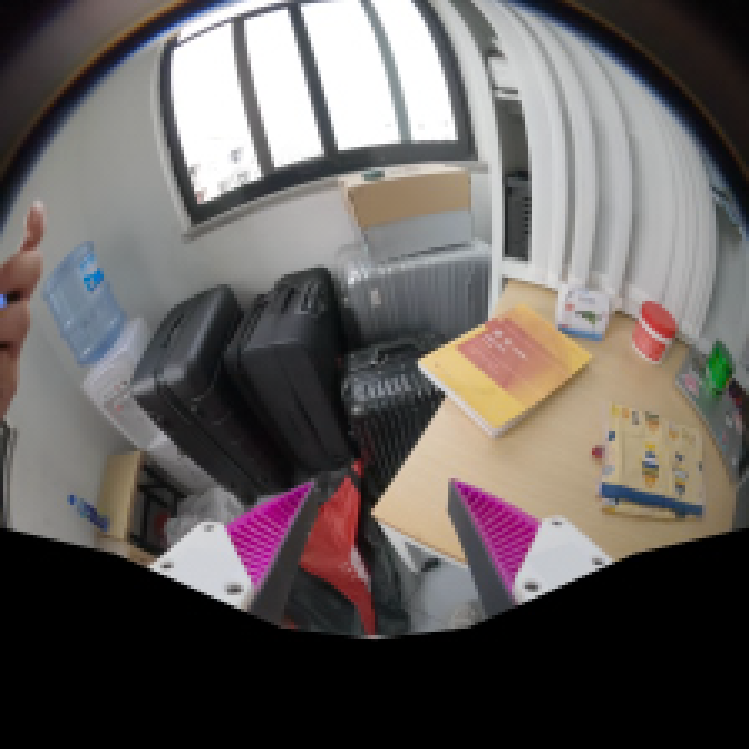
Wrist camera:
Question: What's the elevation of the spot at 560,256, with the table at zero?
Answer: Its height is 4.8 inches.

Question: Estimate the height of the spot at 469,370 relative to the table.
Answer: It's 0.8 inches up.

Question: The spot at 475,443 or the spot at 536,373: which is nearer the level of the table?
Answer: The spot at 475,443 is lower.

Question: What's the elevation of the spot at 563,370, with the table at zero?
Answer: It's 0.8 inches up.

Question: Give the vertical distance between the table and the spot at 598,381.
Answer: It's 0.0 inches up.

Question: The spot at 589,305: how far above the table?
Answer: It's 2.6 inches up.

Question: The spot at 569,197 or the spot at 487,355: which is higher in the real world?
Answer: It's the spot at 569,197.

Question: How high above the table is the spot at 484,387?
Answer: It's 0.9 inches up.

